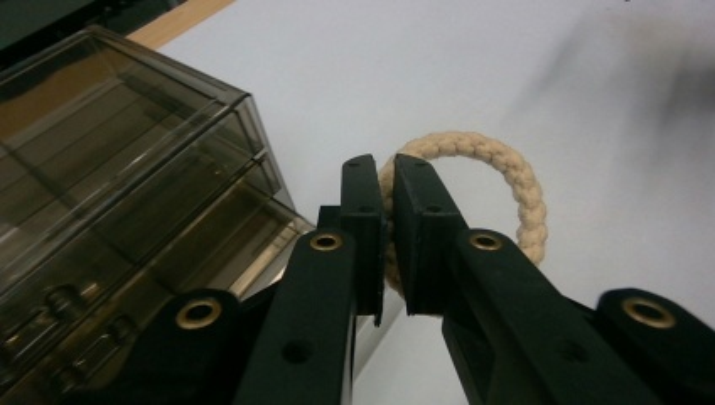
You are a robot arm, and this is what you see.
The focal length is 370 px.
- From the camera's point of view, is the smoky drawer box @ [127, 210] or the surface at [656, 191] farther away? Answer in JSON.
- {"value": "surface at [656, 191]"}
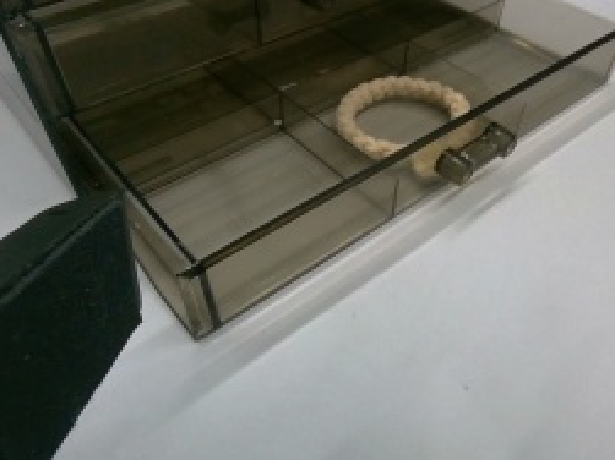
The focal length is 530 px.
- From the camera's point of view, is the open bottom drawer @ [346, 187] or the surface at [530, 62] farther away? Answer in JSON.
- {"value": "surface at [530, 62]"}
